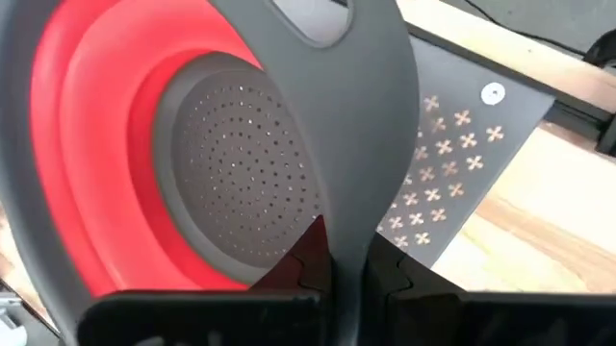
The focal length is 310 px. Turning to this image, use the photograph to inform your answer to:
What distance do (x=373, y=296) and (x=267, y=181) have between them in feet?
0.383

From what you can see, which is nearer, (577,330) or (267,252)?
(577,330)

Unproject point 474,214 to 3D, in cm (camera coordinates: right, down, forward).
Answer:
(14.9, 3.6, 28.0)

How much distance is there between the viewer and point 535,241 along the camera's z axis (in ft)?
0.872

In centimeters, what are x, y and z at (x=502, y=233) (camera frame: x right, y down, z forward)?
(17.1, 5.1, 27.4)

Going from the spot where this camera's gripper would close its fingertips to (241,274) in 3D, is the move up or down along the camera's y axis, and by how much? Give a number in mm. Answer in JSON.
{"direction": "down", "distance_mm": 45}

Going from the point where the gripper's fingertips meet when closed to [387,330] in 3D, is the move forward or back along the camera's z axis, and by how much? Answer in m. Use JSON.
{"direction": "back", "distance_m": 0.049}

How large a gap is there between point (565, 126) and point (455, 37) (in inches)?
4.28

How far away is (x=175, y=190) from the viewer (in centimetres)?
20.9

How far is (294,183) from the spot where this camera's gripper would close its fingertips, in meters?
0.063

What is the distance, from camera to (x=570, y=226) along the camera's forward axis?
254mm

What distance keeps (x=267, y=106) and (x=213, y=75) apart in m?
0.037

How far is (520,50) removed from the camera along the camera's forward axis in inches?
9.40

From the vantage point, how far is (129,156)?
0.197 metres

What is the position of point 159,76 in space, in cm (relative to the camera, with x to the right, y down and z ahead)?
(-8.5, -5.6, 17.7)

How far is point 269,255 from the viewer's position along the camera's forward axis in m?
0.188

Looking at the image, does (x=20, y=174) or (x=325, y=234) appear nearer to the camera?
(x=325, y=234)

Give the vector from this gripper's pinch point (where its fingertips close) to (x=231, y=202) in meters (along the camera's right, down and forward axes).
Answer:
(-0.057, -0.002, 0.082)

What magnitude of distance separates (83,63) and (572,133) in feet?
1.088

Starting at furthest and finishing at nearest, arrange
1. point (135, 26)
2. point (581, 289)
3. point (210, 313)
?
point (581, 289) > point (135, 26) > point (210, 313)

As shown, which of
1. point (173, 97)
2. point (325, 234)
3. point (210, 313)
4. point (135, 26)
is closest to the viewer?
point (210, 313)

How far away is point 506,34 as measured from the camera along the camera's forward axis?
0.240 m

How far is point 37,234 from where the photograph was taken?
0.170 metres

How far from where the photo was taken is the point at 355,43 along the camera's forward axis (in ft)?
0.252

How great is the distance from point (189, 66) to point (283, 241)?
11.2 cm

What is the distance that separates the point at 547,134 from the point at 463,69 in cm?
8.4

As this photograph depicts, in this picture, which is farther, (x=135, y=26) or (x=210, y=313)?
(x=135, y=26)
